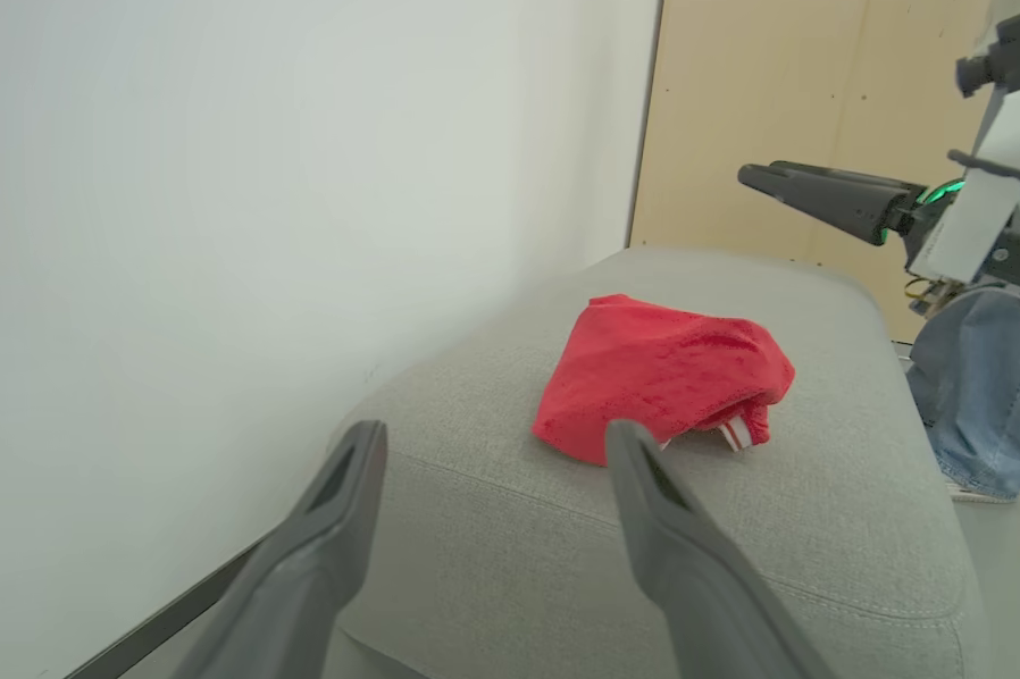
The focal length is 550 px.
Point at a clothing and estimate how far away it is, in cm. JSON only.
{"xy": [1000, 380], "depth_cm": 86.6}
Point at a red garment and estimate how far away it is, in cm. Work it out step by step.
Location: (671, 369)
Opposite edges: (557, 368), (767, 412)
Apparent span = √((767 - 557)² + (412 - 368)²) = 215 px
Real span ≈ 17.0 cm
Distance from the camera = focal length · real span / apparent span = 550 · 17.0 / 215 = 43.5 cm
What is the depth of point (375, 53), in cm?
76.3
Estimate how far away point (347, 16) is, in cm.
70.3
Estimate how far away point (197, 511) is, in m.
0.707
